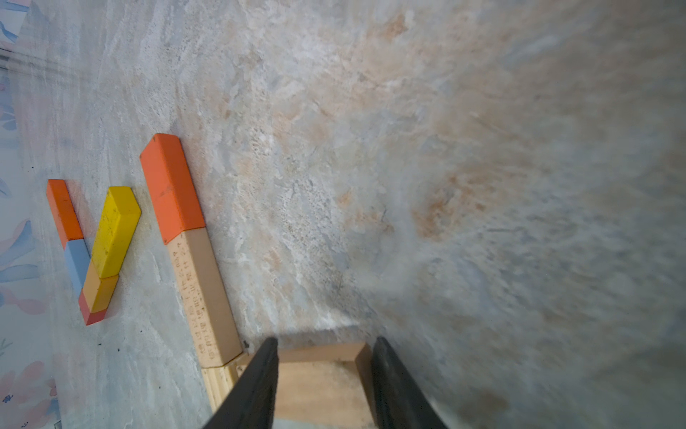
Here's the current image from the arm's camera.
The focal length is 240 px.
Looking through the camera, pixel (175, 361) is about 0.195 metres away.
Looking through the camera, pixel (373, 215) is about 0.095 metres away.
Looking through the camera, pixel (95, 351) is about 0.310 metres away.
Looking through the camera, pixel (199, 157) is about 0.151 metres away.
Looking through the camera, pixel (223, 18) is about 0.129 metres away.
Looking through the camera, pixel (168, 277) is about 0.187 metres away.
